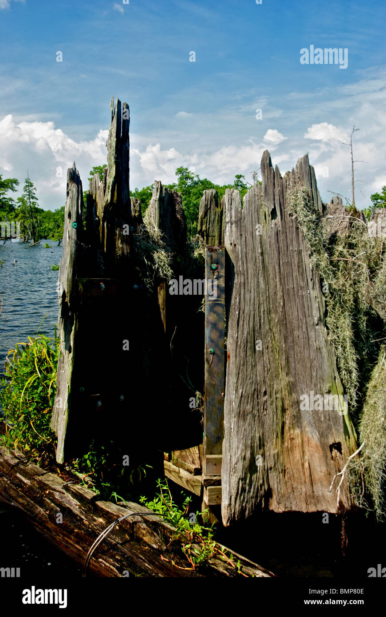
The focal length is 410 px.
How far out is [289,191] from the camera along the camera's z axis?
12.0ft

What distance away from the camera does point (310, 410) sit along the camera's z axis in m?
3.46

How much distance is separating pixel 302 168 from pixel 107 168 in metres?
1.92

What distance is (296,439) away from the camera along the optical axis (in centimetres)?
345

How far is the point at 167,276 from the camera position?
14.5 ft

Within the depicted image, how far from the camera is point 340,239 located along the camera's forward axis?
12.1 ft

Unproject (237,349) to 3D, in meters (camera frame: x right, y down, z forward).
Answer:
(0.39, 0.36, 3.59)

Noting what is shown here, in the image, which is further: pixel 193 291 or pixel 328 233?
pixel 193 291

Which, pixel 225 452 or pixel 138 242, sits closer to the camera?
pixel 225 452

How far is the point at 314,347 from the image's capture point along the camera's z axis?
355cm

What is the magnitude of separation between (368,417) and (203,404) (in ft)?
5.26

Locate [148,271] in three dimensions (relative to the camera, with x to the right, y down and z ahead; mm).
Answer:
(-475, -394, 4406)

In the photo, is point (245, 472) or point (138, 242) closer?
point (245, 472)

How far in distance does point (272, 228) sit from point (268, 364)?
1.21 metres

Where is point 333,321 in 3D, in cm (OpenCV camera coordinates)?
(122, 11, 356)

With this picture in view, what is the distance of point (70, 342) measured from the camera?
4074 mm

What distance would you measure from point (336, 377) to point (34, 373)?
12.1ft

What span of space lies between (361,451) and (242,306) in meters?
1.56

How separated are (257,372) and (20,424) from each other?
3.16 meters

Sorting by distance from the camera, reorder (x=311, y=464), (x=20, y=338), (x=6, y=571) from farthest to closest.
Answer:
(x=20, y=338)
(x=6, y=571)
(x=311, y=464)

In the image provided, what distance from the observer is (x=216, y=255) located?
3711mm

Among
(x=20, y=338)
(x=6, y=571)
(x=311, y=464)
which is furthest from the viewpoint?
(x=20, y=338)

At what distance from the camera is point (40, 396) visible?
5000 millimetres
